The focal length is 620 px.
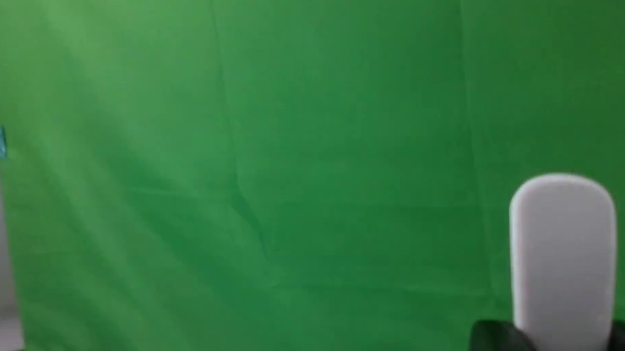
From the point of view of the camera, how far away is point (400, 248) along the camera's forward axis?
40.3 cm

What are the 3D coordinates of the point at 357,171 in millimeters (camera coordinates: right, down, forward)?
(30, -3, 409)

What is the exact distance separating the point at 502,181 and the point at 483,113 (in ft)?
0.136

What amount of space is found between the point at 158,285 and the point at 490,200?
0.292 meters

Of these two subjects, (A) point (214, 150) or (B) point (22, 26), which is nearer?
(A) point (214, 150)

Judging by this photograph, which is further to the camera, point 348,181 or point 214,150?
point 214,150

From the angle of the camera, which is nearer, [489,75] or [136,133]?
[489,75]

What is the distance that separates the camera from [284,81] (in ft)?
1.395

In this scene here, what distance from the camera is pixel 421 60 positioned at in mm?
373

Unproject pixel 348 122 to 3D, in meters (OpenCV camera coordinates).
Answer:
(0.024, -0.035, 0.406)

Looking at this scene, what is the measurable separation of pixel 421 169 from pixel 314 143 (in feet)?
0.255

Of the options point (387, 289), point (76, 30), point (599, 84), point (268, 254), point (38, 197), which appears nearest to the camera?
point (599, 84)

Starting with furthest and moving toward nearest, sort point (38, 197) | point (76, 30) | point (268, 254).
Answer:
1. point (38, 197)
2. point (76, 30)
3. point (268, 254)

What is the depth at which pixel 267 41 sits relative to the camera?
0.426 metres

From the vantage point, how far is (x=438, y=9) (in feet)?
1.187

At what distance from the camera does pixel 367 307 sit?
1.389ft

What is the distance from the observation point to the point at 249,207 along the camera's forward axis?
45.9cm

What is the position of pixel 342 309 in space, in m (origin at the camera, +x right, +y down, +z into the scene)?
(0.021, 0.096, 0.433)

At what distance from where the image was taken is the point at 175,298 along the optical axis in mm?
513

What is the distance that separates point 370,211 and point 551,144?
123mm

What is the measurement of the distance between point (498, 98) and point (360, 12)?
10.1 cm

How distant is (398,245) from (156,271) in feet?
0.732

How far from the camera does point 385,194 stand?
40.2 cm
